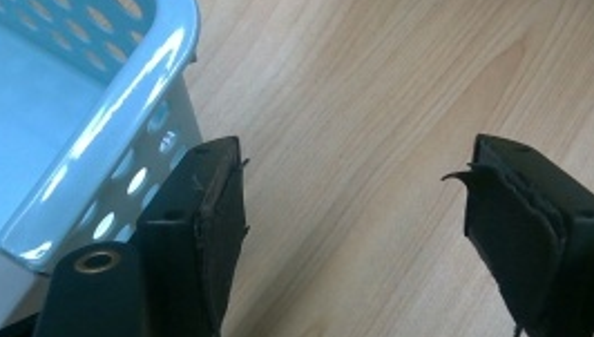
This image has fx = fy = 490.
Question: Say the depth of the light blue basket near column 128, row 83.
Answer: approximately 99 mm

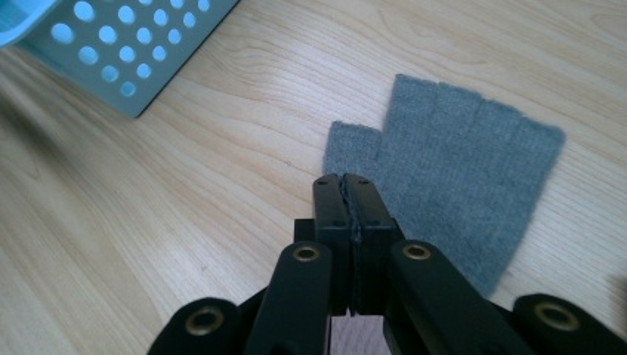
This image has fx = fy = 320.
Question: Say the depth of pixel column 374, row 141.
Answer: approximately 178 mm

